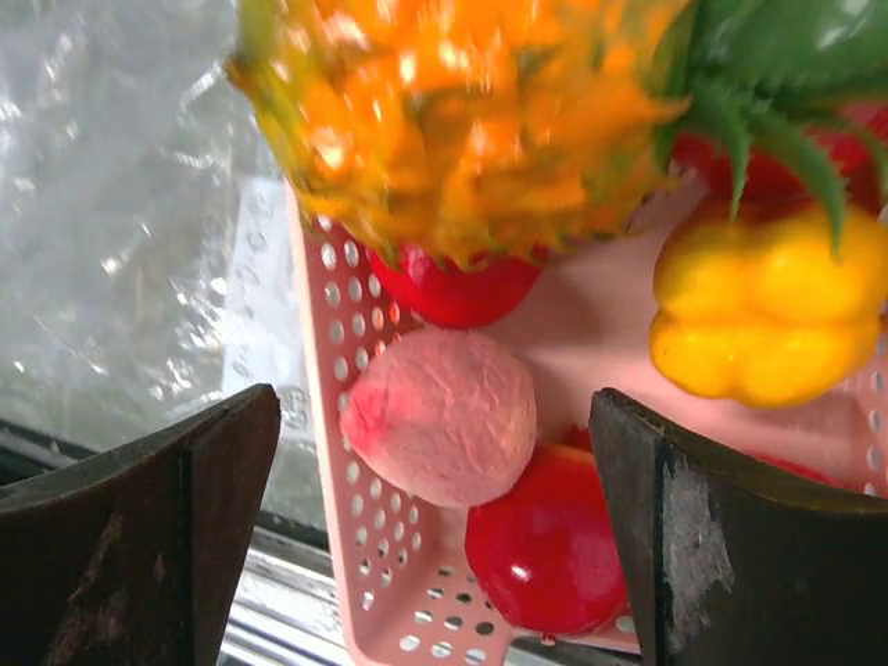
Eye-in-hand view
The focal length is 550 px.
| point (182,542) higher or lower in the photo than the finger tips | lower |
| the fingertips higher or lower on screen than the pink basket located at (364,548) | higher |
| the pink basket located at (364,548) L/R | left |
